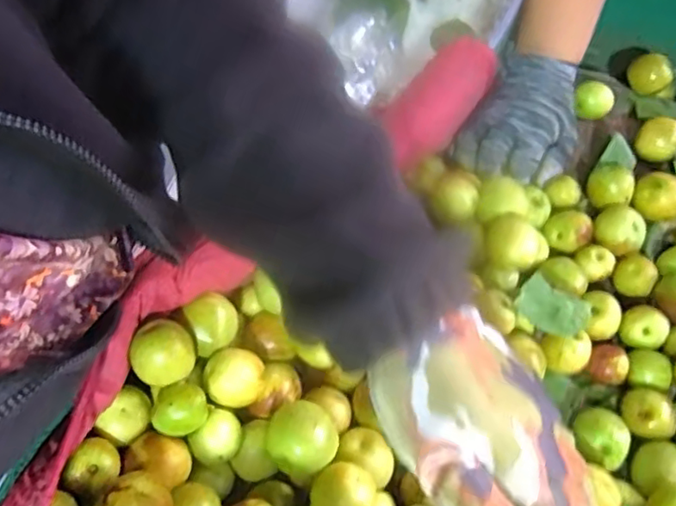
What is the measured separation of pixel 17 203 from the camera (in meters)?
0.196

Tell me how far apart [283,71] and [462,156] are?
0.285 m

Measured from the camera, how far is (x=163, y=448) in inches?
14.16

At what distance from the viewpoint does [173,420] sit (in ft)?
1.183

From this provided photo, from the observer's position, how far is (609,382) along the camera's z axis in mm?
440

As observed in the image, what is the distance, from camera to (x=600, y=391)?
0.446m

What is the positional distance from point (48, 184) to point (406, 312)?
0.138m

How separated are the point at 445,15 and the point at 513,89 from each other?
0.151 metres

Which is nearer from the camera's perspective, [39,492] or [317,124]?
[317,124]

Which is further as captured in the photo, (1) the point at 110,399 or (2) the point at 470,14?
(2) the point at 470,14

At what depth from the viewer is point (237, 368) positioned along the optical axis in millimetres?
389

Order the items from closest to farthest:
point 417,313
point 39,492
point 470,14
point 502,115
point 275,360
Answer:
point 417,313 → point 39,492 → point 275,360 → point 502,115 → point 470,14

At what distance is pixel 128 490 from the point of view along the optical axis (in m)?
0.323

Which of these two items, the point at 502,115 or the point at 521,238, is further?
the point at 502,115

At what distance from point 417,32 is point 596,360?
0.374 metres

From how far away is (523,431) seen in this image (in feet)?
0.764

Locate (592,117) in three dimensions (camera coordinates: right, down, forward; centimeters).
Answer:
(23.8, -12.6, 55.6)

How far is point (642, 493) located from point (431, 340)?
0.250 metres

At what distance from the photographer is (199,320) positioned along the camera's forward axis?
0.393m

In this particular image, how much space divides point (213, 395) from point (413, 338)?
19.0cm

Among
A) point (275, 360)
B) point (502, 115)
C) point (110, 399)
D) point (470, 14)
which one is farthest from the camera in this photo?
point (470, 14)

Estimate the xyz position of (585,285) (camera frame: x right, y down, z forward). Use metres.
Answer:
(0.192, 0.025, 0.465)

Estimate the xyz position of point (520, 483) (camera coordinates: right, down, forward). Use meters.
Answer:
(0.071, 0.089, 0.232)
